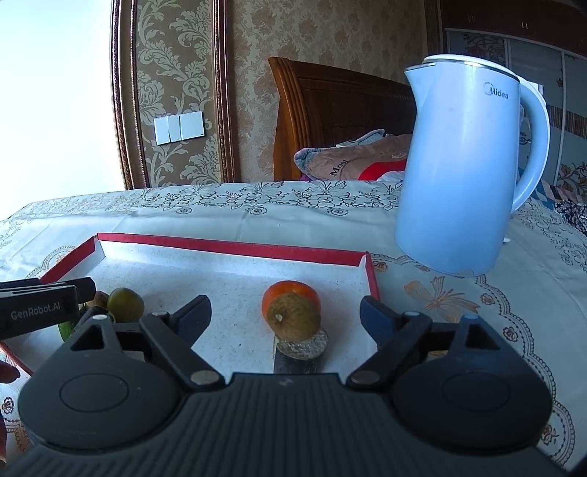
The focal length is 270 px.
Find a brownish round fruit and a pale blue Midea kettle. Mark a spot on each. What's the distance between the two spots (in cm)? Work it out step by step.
Brownish round fruit: pixel (292, 315), depth ≈ 14.1 cm
Pale blue Midea kettle: pixel (461, 192), depth ≈ 22.8 cm
Difference in the image plane ≈ 19.0 cm
Depth difference = 22.8 - 14.1 = 8.7 cm
Total distance = sqrt(difference in the image plane^2 + depth difference^2) = sqrt(19.0^2 + 8.7^2) = 20.9 cm
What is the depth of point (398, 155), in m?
1.172
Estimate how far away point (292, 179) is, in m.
1.130
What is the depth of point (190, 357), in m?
0.063
